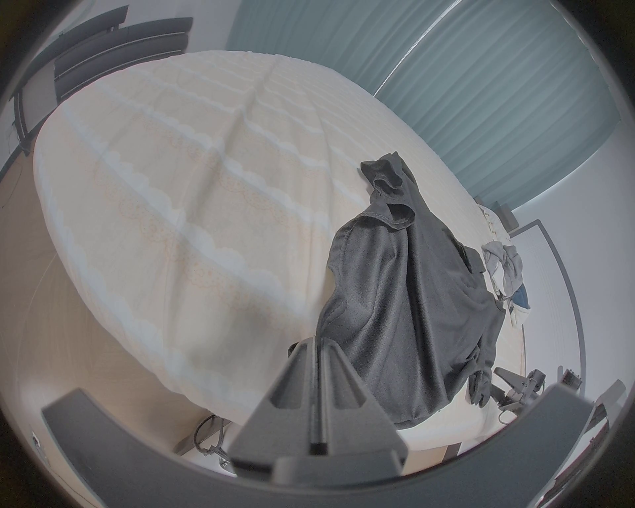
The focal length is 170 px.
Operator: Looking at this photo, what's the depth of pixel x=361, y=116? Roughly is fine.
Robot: approx. 16 in
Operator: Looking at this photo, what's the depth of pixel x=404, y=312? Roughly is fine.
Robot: approx. 6 in
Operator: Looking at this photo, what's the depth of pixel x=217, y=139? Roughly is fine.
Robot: approx. 5 in
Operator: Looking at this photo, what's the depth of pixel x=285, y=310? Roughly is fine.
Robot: approx. 5 in
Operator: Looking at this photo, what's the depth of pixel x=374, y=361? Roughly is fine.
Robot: approx. 4 in
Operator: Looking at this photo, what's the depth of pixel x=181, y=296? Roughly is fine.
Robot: approx. 3 in
